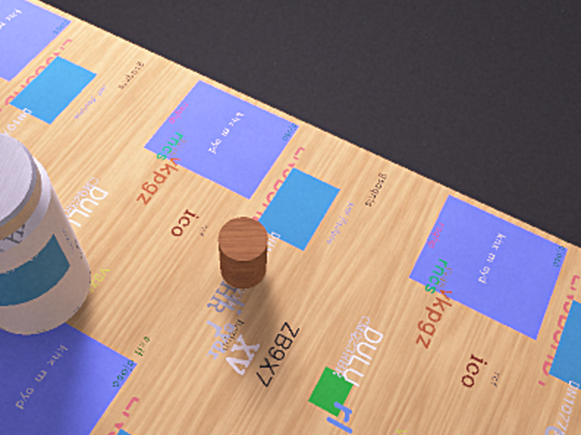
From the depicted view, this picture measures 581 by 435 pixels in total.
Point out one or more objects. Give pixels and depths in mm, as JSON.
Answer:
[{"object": "cylinder", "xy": [242, 252], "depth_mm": 450}]

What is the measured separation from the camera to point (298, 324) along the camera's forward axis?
475 mm

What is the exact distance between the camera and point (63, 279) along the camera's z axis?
424mm

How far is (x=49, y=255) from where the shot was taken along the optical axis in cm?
39.4

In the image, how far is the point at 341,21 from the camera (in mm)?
1831

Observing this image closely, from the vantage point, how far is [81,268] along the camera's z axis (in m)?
0.450
